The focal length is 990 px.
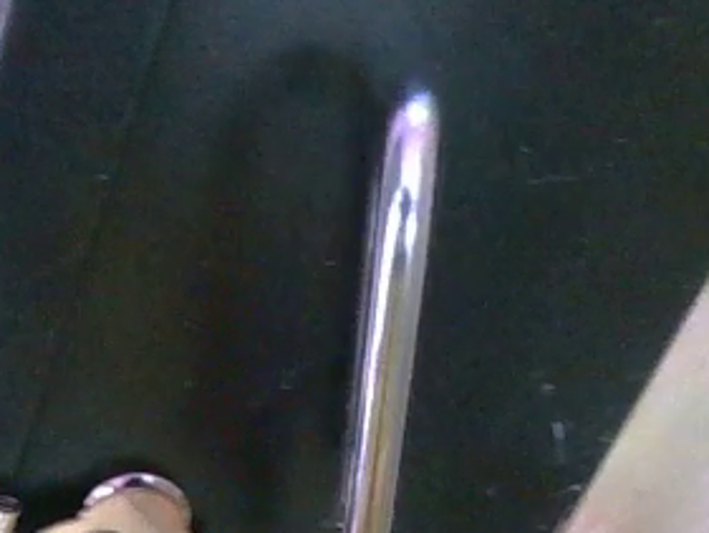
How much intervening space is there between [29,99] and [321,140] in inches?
1.12

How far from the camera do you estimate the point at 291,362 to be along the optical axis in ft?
0.360

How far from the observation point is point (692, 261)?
4.69 inches

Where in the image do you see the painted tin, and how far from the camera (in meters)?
(579, 46), 0.104 meters

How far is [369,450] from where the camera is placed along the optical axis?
3.67 inches

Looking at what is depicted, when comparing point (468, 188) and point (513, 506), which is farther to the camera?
point (513, 506)

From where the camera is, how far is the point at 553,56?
10.4 centimetres

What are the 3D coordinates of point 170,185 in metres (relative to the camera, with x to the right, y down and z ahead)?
(-0.018, -0.008, 0.099)

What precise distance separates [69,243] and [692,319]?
0.074m

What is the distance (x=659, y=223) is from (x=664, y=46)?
0.021m

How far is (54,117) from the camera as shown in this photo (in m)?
0.093

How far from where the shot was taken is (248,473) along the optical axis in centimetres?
11.4

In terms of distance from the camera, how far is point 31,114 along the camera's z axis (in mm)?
93

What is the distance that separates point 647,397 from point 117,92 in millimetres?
75

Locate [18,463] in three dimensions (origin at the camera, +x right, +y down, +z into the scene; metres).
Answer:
(-0.037, 0.022, 0.107)

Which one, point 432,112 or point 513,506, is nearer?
point 432,112

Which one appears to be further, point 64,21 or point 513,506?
point 513,506

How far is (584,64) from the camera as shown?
105 millimetres
